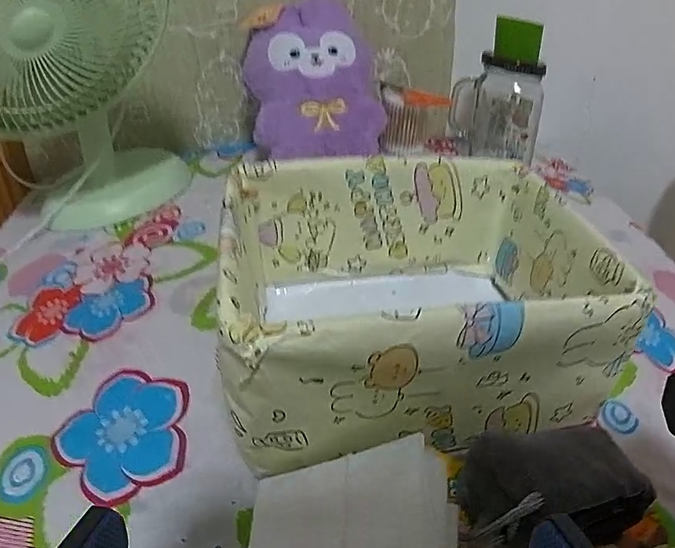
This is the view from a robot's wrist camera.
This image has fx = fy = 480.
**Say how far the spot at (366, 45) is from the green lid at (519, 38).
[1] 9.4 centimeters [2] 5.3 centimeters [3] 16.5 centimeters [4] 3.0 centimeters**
[3] 16.5 centimeters

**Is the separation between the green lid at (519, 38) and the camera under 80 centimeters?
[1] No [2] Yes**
[2] Yes

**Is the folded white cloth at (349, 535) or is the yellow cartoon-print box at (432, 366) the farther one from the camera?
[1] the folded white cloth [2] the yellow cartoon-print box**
[2] the yellow cartoon-print box

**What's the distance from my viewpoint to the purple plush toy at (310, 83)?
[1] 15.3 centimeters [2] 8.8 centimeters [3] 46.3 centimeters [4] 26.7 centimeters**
[3] 46.3 centimeters

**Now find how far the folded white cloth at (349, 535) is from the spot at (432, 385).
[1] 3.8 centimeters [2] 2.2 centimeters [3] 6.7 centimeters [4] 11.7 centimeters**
[3] 6.7 centimeters

